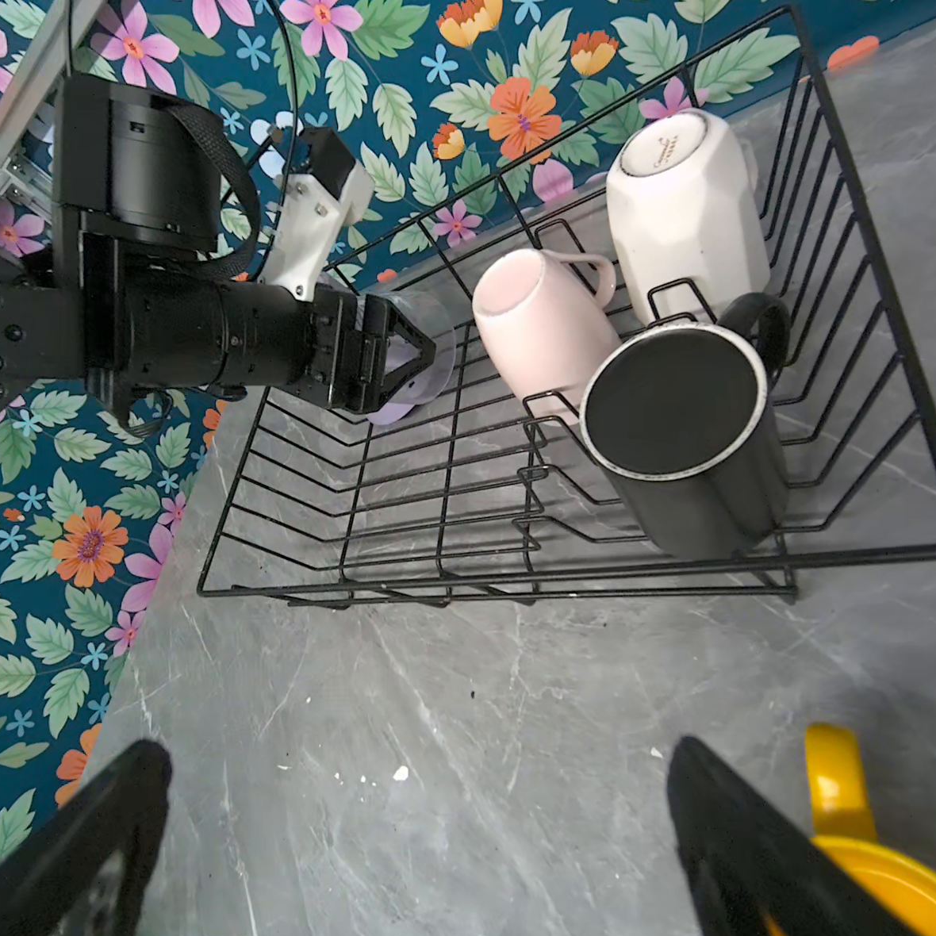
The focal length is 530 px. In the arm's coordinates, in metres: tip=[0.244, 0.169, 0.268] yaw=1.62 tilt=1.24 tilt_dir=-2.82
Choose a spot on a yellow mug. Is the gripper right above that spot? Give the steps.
Yellow mug: at (933, 907)
Where the gripper would land: (746, 853)
Error right in the picture ≈ 0.062 m
Error up in the picture ≈ -0.020 m
Picture right, in the arm's axes = (cos(yaw), sin(yaw)) = (cos(1.62), sin(1.62)) = (-0.049, 0.999)
Picture up, in the arm's axes = (-sin(yaw), cos(yaw)) = (-0.999, -0.049)
Move = error right × picture right + error up × picture up = 0.062 × (-0.049, 0.999) + (-0.020) × (-0.999, -0.049) = (0.017, 0.063) m
Goal = tip + move = (0.244, 0.169) + (0.017, 0.063) = (0.261, 0.232) m
Distance to move = √(0.017² + 0.063²) = 0.065 m
Lined up (within 0.02 m)? 0.065 ≥ 0.02, so no
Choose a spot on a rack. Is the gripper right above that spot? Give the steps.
Rack: at (462, 504)
Where the gripper would land: (746, 853)
Error right in the picture ≈ -0.131 m
Error up in the picture ≈ 0.238 m
Picture right, in the arm's axes = (cos(yaw), sin(yaw)) = (cos(1.62), sin(1.62)) = (-0.049, 0.999)
Picture up, in the arm's axes = (-sin(yaw), cos(yaw)) = (-0.999, -0.049)
Move = error right × picture right + error up × picture up = -0.131 × (-0.049, 0.999) + 0.238 × (-0.999, -0.049) = (-0.231, -0.143) m
Goal = tip + move = (0.244, 0.169) + (-0.231, -0.143) = (0.013, 0.026) m
Distance to move = √((-0.231)² + (-0.143)²) = 0.272 m
Lined up (within 0.02 m)? 0.272 ≥ 0.02, so no
